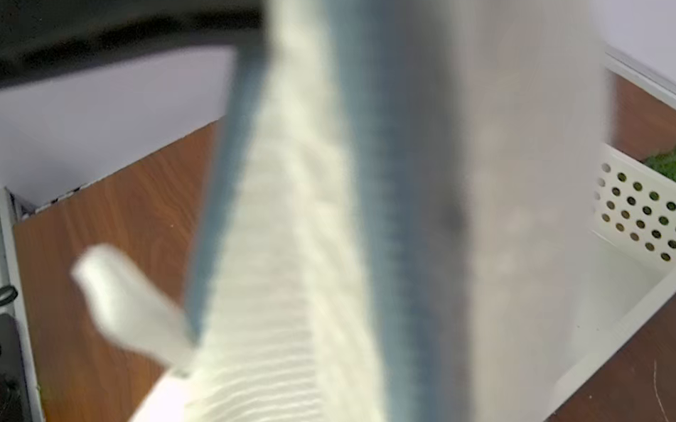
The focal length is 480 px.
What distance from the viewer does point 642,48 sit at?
57.0 centimetres

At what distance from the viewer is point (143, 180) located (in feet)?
2.061

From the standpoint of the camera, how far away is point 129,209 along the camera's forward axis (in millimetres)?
596

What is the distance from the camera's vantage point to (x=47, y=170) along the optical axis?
0.684m

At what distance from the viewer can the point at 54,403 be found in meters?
0.438

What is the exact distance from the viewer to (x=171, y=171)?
24.79 inches

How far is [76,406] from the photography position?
432 mm

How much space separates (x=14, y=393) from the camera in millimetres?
444

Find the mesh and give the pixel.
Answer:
(289, 381)
